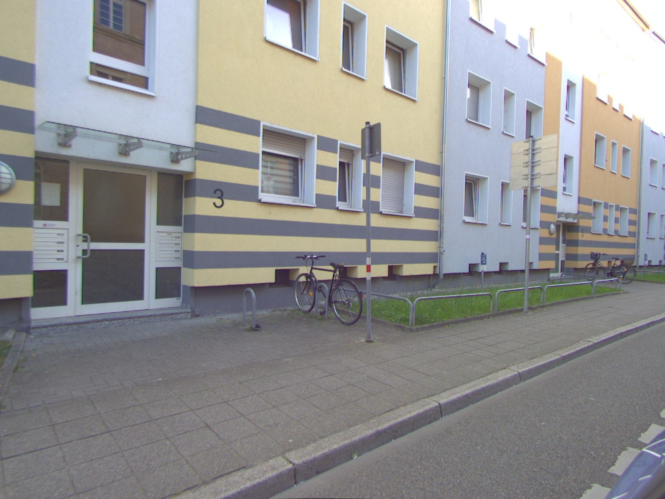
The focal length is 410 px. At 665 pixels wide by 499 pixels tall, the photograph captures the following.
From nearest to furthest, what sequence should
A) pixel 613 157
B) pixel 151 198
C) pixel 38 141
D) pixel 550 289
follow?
1. pixel 38 141
2. pixel 151 198
3. pixel 550 289
4. pixel 613 157

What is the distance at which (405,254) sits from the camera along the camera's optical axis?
10.0 metres

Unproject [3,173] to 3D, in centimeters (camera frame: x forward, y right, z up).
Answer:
(477, -388, 86)

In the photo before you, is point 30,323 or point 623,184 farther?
point 623,184

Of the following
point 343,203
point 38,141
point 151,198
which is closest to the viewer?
point 38,141

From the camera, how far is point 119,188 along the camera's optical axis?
7596 millimetres

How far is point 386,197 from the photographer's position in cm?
998

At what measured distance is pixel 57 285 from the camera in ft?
18.5

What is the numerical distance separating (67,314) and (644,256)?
83.5 ft

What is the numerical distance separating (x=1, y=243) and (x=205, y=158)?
2862mm

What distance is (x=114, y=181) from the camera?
733cm

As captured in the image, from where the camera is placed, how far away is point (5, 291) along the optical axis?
16.0ft

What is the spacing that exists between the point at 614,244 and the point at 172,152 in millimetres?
20014

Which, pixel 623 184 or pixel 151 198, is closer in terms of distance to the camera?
pixel 151 198

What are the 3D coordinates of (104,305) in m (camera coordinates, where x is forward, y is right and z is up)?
(6.05, -3.37, -0.80)

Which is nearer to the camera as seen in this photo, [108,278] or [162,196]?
[108,278]

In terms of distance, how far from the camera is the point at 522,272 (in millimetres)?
14166

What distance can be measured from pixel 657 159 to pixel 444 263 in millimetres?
19497

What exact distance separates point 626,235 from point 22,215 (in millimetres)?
23307

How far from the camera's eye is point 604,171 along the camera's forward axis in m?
18.1

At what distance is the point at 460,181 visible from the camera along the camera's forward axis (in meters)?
11.5

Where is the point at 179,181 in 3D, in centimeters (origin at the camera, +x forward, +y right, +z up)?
(678, -254, 108)

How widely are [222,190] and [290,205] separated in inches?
56.0
